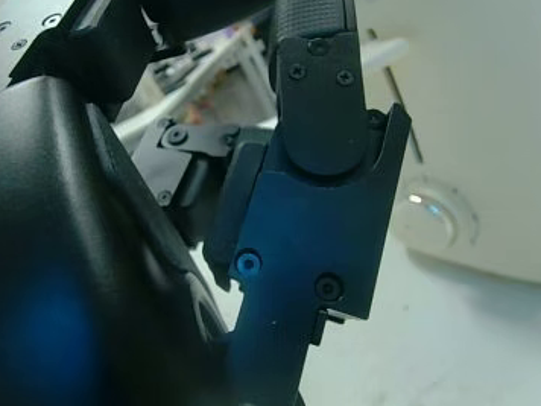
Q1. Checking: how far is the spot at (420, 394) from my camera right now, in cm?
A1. The camera is 21.0 centimeters from the spot at (420, 394).

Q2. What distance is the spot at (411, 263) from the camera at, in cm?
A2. Depth: 28.2 centimeters.

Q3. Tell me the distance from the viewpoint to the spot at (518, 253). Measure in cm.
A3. About 21.3 centimeters.

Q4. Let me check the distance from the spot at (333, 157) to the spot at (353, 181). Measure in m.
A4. The distance is about 0.004 meters.

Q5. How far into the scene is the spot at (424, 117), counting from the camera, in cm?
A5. Estimated at 19.9 centimeters.

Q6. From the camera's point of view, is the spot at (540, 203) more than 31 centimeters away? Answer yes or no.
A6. no

